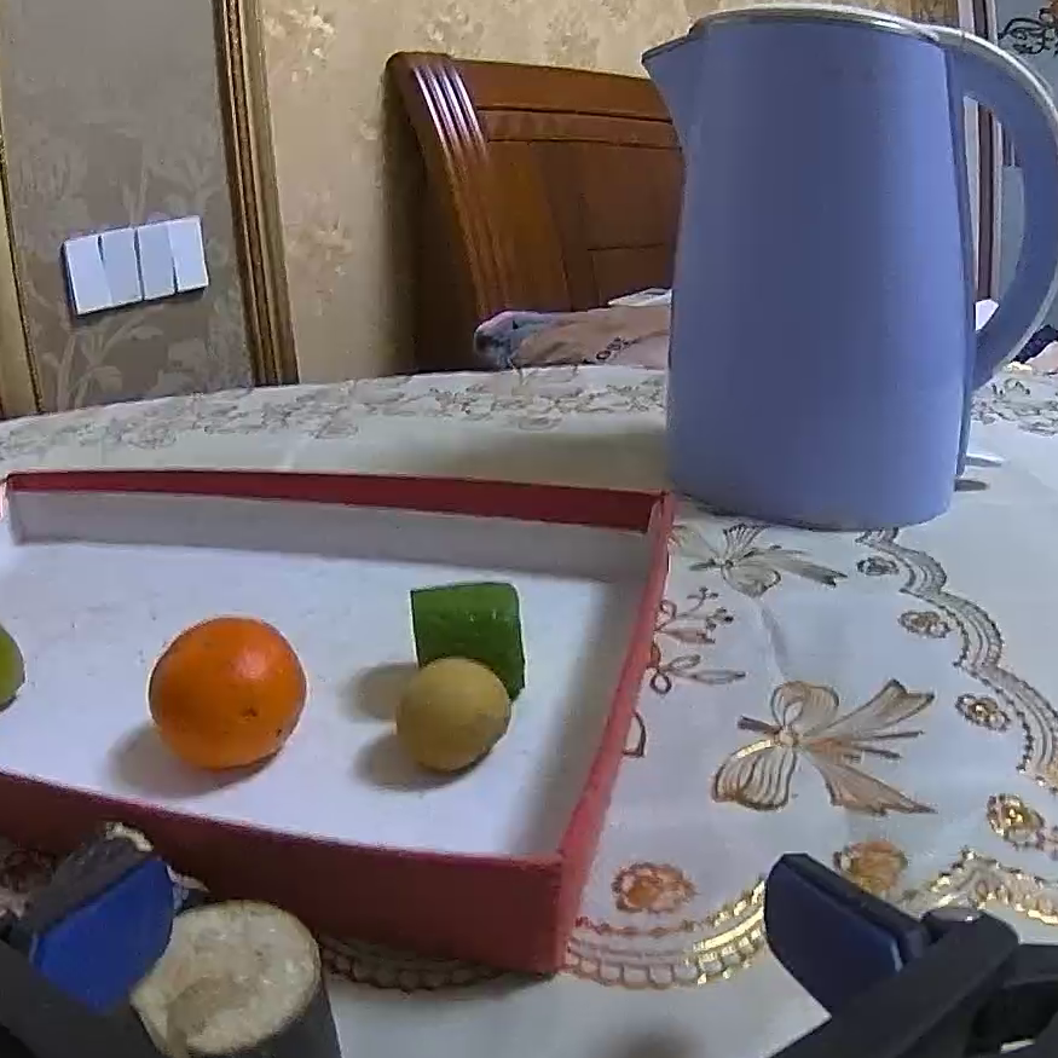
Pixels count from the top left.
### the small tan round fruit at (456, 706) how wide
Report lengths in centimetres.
Around 3.0 centimetres across.

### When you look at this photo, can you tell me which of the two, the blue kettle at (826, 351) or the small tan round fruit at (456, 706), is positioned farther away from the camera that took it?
The more distant is the blue kettle.

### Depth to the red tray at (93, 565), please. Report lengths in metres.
Depth: 0.374 metres.

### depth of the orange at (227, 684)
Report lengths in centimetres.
Somewhere near 22.5 centimetres.

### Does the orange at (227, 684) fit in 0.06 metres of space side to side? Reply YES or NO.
YES

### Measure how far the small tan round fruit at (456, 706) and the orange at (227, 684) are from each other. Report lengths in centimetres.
About 5.9 centimetres, straight-line.

